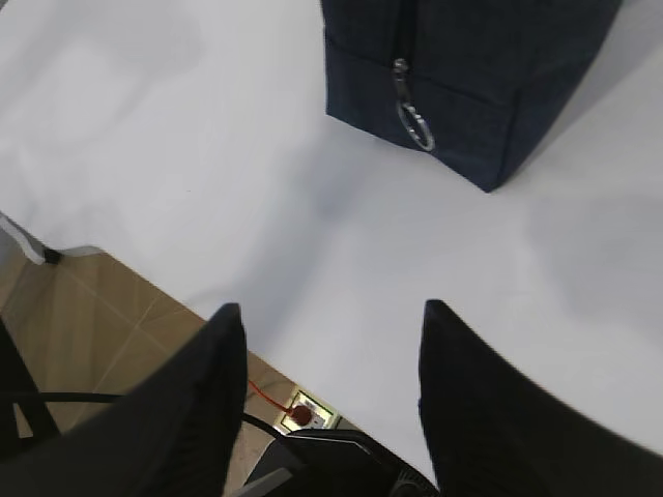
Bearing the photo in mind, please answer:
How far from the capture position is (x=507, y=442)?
0.219 ft

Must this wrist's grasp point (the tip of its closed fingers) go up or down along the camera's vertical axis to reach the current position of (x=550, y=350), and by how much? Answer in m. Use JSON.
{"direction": "down", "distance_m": 0.036}

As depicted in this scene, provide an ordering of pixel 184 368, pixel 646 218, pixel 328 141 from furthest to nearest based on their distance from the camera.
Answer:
pixel 328 141
pixel 646 218
pixel 184 368

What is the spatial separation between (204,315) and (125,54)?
1.058 feet

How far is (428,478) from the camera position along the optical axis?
259 mm

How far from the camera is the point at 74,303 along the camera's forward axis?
1448 mm

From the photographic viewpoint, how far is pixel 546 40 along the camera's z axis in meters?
0.191

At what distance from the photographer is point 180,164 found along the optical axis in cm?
43.1

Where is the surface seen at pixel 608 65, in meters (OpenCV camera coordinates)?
(0.167, -0.099, 0.311)

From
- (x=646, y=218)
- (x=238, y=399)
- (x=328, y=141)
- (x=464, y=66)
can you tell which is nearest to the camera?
(x=238, y=399)

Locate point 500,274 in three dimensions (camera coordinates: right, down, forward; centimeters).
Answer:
(9.4, 2.5, 28.5)

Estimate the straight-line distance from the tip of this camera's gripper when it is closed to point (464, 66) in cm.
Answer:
14.4

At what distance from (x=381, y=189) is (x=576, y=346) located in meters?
0.150

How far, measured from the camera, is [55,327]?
1441mm

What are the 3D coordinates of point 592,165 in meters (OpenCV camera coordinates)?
(0.146, -0.036, 0.290)

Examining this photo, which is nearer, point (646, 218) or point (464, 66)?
point (464, 66)

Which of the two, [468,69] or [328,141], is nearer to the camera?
[468,69]

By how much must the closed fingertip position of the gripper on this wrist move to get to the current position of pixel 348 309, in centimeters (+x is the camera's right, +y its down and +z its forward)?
(1.0, 2.4, 19.4)

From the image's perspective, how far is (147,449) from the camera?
0.065m

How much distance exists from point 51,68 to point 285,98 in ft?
1.109

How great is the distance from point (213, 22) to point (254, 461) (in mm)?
909

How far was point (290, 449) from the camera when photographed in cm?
88.5

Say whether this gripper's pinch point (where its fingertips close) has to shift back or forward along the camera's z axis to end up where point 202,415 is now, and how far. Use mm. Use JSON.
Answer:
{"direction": "back", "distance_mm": 36}

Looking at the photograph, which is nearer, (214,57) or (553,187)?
(553,187)

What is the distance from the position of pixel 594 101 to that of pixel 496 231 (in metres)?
0.098

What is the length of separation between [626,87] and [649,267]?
112 mm

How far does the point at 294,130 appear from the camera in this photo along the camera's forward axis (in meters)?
0.394
